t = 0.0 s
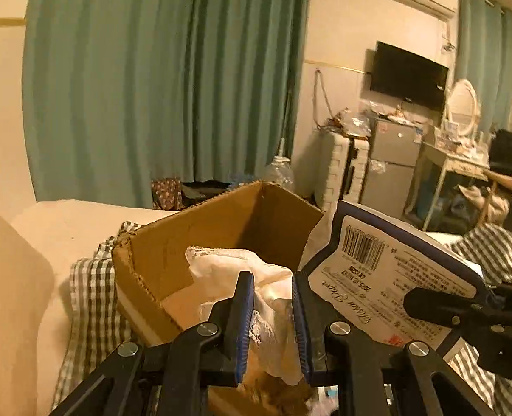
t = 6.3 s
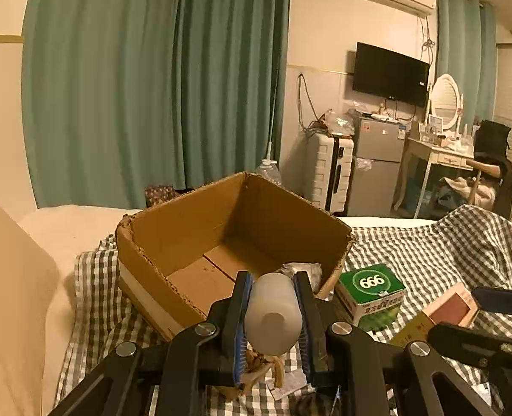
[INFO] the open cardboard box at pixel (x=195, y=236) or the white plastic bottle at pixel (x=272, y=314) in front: The white plastic bottle.
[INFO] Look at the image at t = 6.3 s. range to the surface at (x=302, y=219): 0.42 m.
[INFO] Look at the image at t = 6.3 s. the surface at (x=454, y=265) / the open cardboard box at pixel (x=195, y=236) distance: 0.58 m.
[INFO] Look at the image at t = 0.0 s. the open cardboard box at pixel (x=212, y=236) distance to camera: 0.36 m.
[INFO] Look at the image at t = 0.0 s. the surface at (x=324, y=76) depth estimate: 1.81 m.
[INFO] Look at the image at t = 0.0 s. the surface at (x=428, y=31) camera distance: 1.48 m.
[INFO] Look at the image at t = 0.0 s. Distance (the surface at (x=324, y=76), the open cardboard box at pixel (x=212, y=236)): 1.90 m.
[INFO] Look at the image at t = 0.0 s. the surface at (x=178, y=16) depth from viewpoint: 1.47 m.
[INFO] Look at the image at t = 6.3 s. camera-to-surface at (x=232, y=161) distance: 2.28 m.
